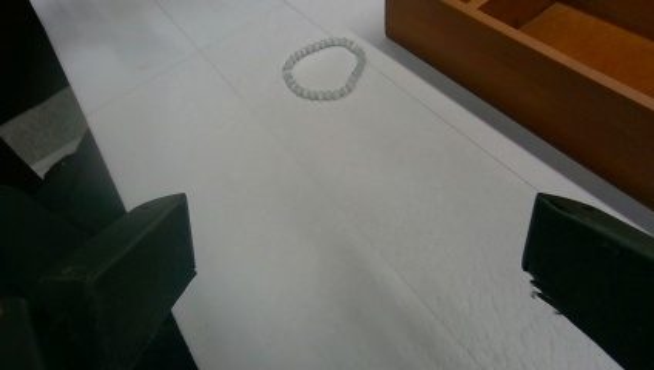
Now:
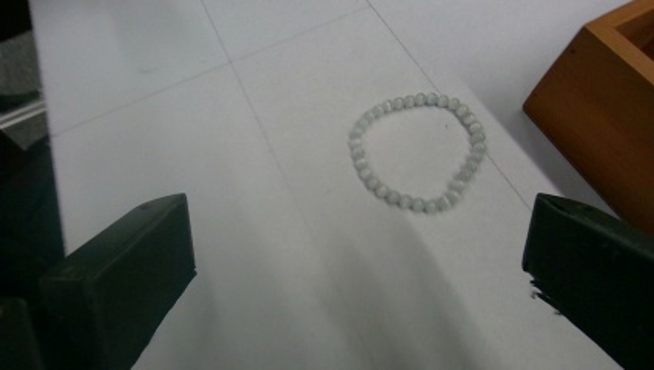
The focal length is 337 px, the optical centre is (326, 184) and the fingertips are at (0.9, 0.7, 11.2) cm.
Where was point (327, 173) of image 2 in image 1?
[272, 93]
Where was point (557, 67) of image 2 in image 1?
[387, 0]
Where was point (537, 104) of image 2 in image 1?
[391, 29]
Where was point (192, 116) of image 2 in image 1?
[180, 85]
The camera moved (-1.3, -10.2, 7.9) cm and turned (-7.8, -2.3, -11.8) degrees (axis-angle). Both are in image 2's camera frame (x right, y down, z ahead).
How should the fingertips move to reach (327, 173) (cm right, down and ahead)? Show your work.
Same point in image 1: (272, 93)
Lens distortion: small
Corrected for the turn = (272, 93) rotated by (7.8, 2.3, 11.8) degrees = (309, 34)
Shift in y = 34 - 173 = -139 px
Pixels from centre = 34 - 184 = -150 px
Depth = (focal length · move down - pixels from centre · move ahead) / shift = (337 · (-10.2) - (-150) · 7.9) / (-139) = (-3437.4 - (-1185)) / (-139) = -2252.4 / (-139) = 16.2 cm
Right of the camera = (x - centre x) · depth / focal length = (327 - 326) · 16.2 / 337 = 0.0 cm
Down from the camera = (y - centre y) · depth / focal length = (173 - 184) · 16.2 / 337 = -0.5 cm
From the fingertips = (right, down, depth) - fingertips = (0.0, -0.5, 16.2) - (0.9, 0.7, 11.2) = (-0.9, -1.2, 5.0) cm
Between the fingers? no
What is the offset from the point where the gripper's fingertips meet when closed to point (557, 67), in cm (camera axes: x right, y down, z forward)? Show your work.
Same point in image 1: (387, 0)
Lens distortion: small
Corrected for the turn = (387, 0) rotated by (7.8, 2.3, 11.8) degrees = (452, -47)
Shift in y = -47 - 67 = -114 px
Pixels from centre = -47 - 184 = -231 px
Depth = (focal length · move down - pixels from centre · move ahead) / shift = (337 · (-10.2) - (-231) · 7.9) / (-114) = (-3437.4 - (-1824.9)) / (-114) = -1612.5 / (-114) = 14.1 cm
Right of the camera ≈ 9.8 cm
Down from the camera ≈ -5.0 cm
From the fingertips = (right, down, depth) - fingertips = (9.8, -5.0, 14.1) - (0.9, 0.7, 11.2) = (8.9, -5.7, 2.9) cm
Between the fingers? no
